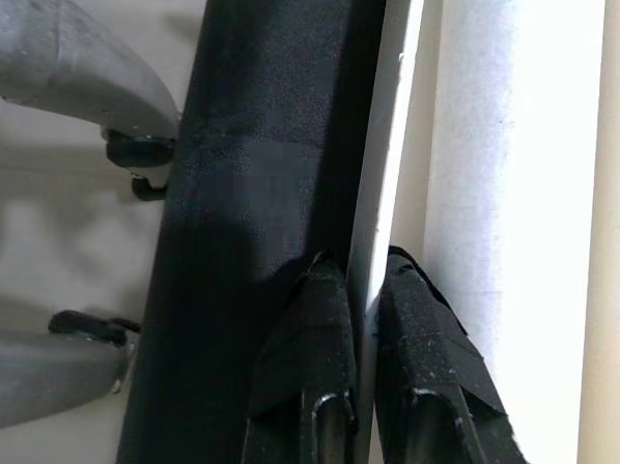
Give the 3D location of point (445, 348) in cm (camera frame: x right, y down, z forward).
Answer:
(2.1, 1.8, 6.5)

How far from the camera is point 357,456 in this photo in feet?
0.23

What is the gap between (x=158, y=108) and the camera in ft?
1.33

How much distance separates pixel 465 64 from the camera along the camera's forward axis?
102mm

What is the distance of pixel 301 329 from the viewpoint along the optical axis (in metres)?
0.07

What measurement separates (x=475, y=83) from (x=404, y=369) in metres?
0.07

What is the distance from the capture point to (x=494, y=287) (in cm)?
9.1

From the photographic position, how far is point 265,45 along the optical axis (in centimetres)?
14.7

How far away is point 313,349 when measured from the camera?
6.5cm

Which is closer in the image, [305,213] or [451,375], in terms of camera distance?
[451,375]

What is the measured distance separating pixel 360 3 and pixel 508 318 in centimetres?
11.9

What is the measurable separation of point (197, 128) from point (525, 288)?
0.369 feet

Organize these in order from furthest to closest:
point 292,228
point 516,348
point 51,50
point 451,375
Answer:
point 51,50 → point 292,228 → point 516,348 → point 451,375

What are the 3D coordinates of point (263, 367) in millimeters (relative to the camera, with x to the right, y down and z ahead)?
(-7, 21, 67)

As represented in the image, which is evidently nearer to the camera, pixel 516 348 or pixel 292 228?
pixel 516 348

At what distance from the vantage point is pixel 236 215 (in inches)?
5.38

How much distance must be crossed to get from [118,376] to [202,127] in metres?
0.42

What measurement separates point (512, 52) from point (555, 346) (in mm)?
69

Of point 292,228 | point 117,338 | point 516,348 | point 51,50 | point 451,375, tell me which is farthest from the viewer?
point 117,338

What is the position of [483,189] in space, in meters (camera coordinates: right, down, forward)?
(0.040, -0.010, 0.095)

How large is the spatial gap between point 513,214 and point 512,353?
0.099ft

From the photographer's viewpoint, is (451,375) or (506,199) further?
(506,199)

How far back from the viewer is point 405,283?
2.98 inches
